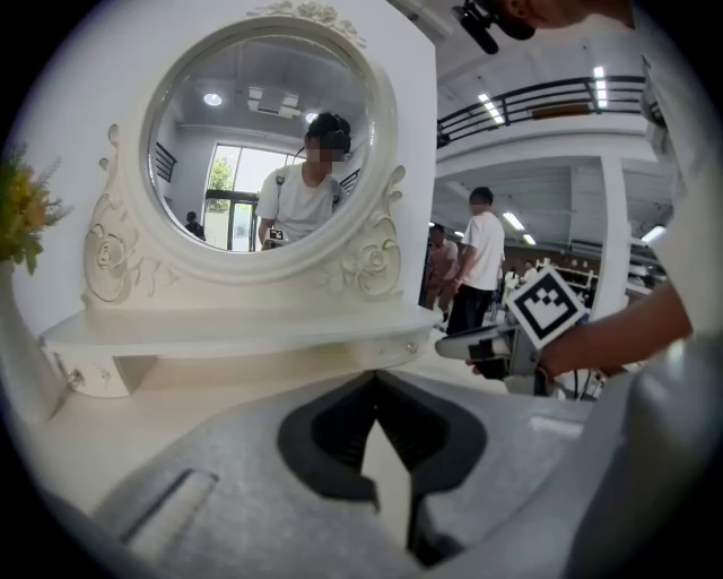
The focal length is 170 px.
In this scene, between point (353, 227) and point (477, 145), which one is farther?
point (477, 145)

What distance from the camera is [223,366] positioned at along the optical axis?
228 millimetres

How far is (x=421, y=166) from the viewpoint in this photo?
42.9 cm

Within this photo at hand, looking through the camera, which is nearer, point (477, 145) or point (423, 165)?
point (423, 165)

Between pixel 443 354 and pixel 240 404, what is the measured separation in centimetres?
30.0

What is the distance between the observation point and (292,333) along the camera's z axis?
214 millimetres

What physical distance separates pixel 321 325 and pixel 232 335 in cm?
12.5

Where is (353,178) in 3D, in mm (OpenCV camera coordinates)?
(-30, -221, 310)

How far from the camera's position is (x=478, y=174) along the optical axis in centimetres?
203.1

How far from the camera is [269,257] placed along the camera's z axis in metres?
0.254

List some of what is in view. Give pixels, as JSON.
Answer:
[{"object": "oval mirror", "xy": [260, 147]}]

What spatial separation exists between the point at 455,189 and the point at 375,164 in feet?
10.732

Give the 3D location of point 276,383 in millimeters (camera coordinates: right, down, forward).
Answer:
(-144, 153, 229)

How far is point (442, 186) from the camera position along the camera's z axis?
8.681 feet

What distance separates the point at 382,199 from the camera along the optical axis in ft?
1.126

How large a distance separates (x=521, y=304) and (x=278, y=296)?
0.357 metres

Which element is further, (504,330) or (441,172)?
(441,172)

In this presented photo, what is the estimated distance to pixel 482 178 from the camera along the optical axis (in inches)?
83.22
